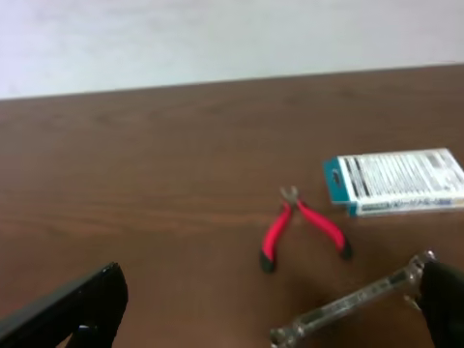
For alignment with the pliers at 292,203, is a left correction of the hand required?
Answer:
nope
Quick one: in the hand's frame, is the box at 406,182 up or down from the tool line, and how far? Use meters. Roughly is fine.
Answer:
0.08 meters down
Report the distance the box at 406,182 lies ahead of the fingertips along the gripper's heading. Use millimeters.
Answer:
around 226 millimeters
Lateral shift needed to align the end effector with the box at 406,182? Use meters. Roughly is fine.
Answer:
0.15 meters to the right
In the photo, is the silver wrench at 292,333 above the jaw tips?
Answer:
nope
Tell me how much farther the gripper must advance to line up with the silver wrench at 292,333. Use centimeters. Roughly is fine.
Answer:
around 10 centimeters
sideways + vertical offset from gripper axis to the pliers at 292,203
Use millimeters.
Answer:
27 millimeters to the right, 107 millimeters down
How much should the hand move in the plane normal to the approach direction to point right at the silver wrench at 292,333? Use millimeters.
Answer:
20 millimeters to the right, 151 millimeters down
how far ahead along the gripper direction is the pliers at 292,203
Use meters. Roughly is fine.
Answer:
around 0.24 meters
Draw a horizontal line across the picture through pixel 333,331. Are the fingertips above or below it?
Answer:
above
